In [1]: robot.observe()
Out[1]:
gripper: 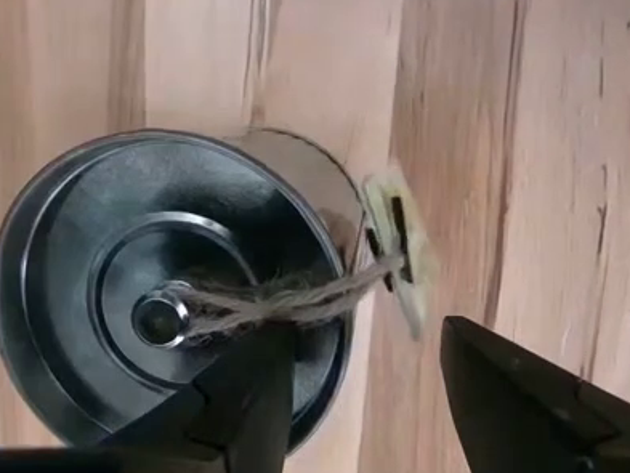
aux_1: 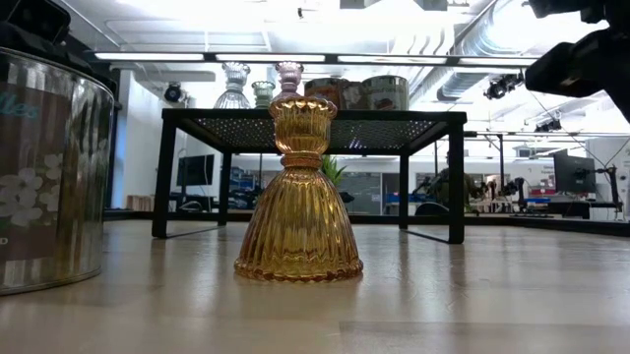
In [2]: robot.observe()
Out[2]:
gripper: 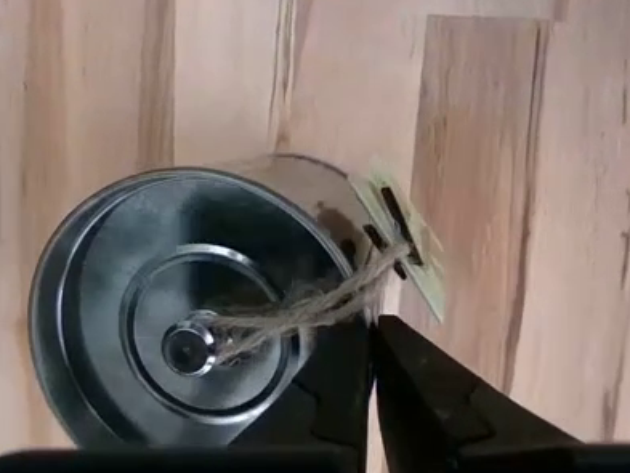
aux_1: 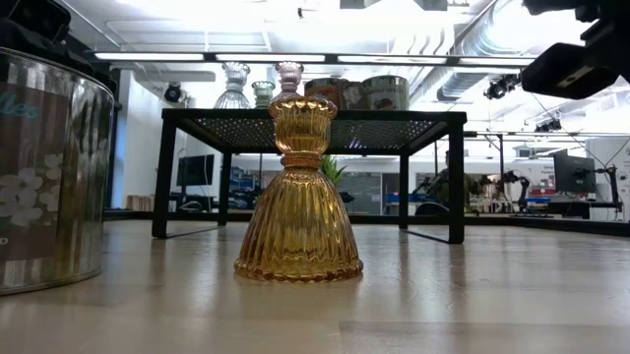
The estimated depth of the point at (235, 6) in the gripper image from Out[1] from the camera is 0.175 meters.
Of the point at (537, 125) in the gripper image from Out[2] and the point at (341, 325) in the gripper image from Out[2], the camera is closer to the point at (341, 325) in the gripper image from Out[2].
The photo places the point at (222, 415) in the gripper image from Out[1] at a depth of 0.064 meters.
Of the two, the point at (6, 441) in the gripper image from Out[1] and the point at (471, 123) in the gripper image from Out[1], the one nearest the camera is the point at (471, 123) in the gripper image from Out[1].
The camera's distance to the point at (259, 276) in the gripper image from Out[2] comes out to 0.120 meters.
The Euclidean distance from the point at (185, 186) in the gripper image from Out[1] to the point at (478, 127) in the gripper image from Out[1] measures 0.102 meters.
